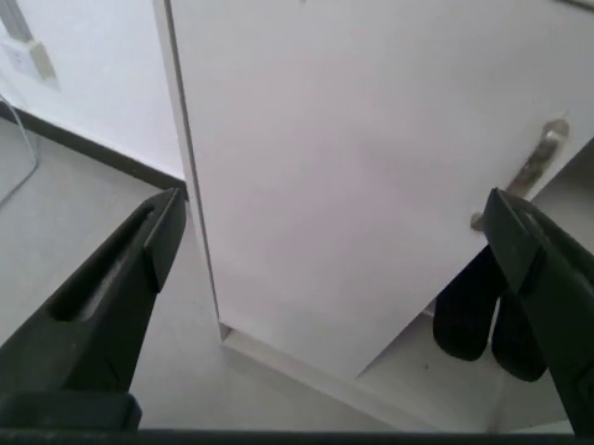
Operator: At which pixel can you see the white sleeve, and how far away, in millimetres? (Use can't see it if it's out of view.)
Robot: can't see it
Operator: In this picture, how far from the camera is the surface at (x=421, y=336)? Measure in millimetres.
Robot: Around 772 millimeters
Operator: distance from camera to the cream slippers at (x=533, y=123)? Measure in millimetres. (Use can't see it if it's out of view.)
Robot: can't see it
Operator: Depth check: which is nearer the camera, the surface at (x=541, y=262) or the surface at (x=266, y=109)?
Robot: The surface at (x=541, y=262)
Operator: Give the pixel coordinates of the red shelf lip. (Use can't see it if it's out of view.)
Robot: can't see it
